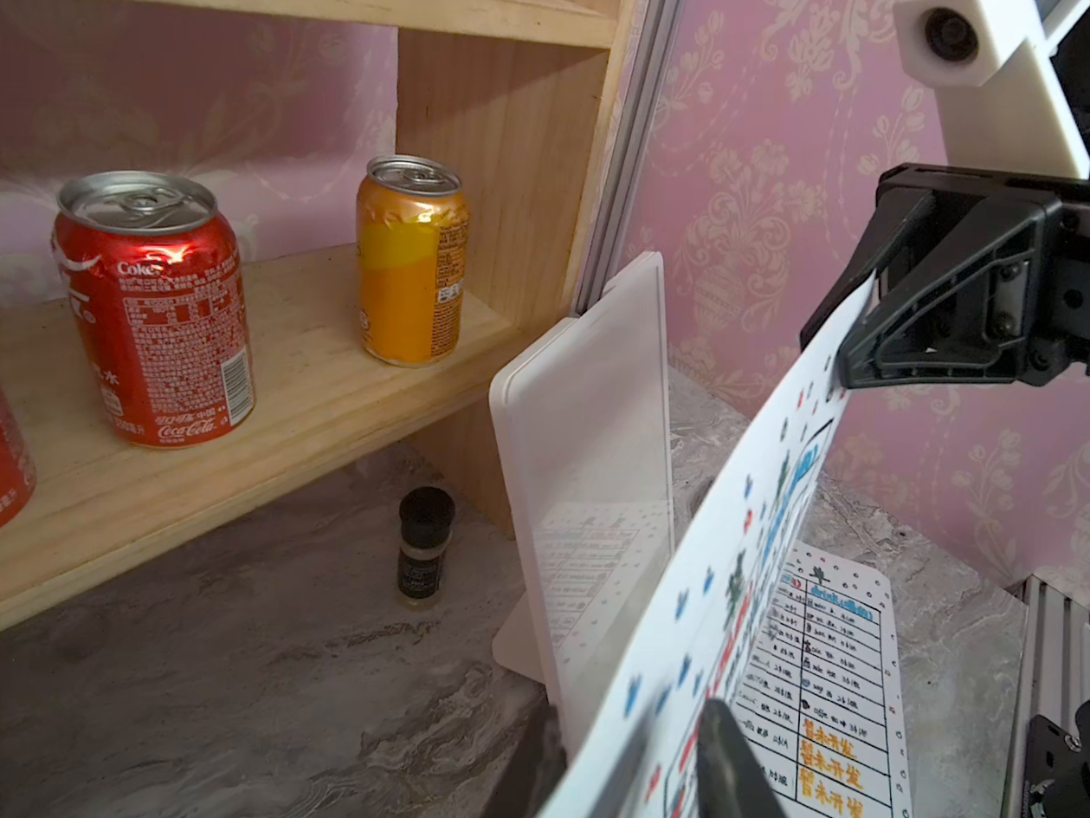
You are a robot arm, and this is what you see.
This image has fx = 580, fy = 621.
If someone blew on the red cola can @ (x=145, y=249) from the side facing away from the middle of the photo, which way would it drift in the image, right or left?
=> right
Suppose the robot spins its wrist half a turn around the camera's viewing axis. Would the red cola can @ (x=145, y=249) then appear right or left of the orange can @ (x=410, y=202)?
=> right
